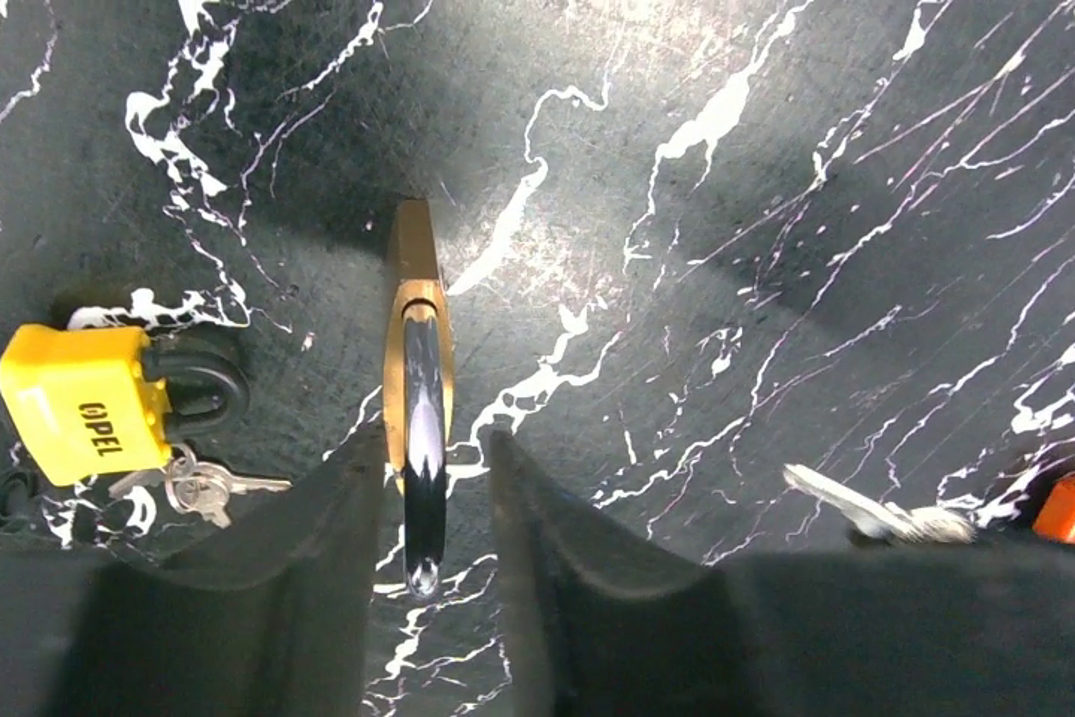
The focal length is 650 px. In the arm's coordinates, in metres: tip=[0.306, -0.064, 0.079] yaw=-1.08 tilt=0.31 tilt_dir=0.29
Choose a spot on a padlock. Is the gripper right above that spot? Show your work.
Padlock: pixel (97, 418)
Where the gripper would land: (433, 441)
Error right in the picture ≈ -0.094 m
Error up in the picture ≈ -0.018 m, ignoring height (the point only appears above the landing spot because of the viewpoint)
Picture right, in the arm's axes = (cos(yaw), sin(yaw)) = (cos(-1.08), sin(-1.08)) = (0.471, -0.882)
Picture up, in the arm's axes = (-sin(yaw), cos(yaw)) = (0.882, 0.471)
Move = error right × picture right + error up × picture up = -0.094 × (0.471, -0.882) + (-0.018) × (0.882, 0.471) = (-0.060, 0.074) m
New position = tip + move = (0.306, -0.064) + (-0.060, 0.074) = (0.246, 0.010) m
Length of the move = √((-0.060)² + 0.074²) = 0.095 m
Lined up (within 0.02 m)? 0.095 ≥ 0.02, so no
